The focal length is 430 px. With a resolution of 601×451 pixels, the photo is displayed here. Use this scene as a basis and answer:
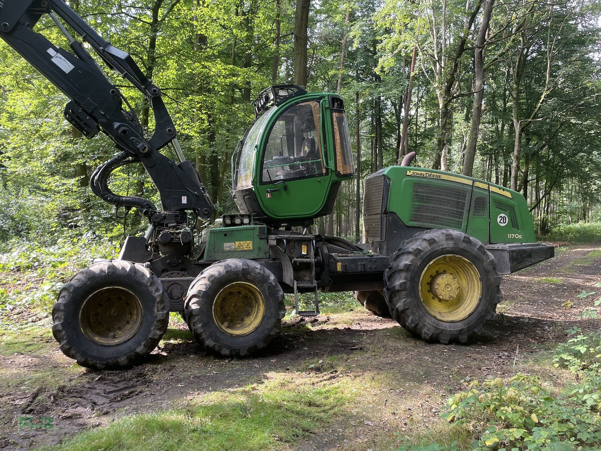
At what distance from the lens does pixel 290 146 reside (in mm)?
5918

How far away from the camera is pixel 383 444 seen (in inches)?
121

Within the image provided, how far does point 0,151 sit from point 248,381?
18.0 meters

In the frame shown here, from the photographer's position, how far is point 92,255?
9.09 meters

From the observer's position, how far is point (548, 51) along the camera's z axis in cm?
1928

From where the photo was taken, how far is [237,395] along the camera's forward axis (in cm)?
393

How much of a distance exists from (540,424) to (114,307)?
4404 mm

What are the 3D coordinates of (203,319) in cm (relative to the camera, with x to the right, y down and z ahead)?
(-113, 108, 501)

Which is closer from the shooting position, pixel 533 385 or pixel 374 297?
pixel 533 385

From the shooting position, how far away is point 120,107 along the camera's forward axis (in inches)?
215

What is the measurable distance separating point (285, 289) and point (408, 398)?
2.58 m

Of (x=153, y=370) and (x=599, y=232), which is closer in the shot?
(x=153, y=370)

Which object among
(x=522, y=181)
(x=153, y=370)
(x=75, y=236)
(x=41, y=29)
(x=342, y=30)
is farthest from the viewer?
(x=522, y=181)

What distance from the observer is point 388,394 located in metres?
3.94

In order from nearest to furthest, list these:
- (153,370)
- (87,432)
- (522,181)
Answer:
(87,432)
(153,370)
(522,181)

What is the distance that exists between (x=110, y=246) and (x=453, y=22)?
46.3 ft

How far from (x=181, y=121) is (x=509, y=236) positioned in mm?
9674

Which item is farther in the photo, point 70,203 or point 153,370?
point 70,203

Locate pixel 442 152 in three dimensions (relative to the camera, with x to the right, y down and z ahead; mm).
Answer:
(4512, -2331, 13750)

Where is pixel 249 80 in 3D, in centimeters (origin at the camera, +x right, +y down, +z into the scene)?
(-156, -446, 1338)

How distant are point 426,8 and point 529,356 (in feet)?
41.2

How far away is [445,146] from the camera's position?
549 inches

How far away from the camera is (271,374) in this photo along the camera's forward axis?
459 cm
